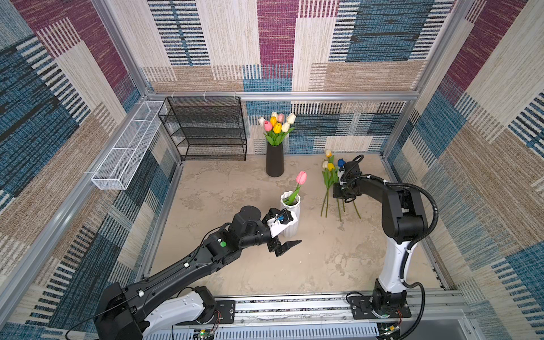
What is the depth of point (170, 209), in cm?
102.3
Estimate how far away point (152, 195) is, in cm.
100.1
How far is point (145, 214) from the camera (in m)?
0.931
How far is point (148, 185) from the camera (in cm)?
96.8
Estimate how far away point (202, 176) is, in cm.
114.8
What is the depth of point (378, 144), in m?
1.250
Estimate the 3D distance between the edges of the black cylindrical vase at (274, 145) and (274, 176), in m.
0.197
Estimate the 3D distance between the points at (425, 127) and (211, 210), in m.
1.043
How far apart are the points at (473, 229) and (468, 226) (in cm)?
1.7
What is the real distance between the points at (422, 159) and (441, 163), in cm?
11.9
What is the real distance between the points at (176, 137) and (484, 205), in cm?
133.2
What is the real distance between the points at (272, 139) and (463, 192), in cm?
74.8
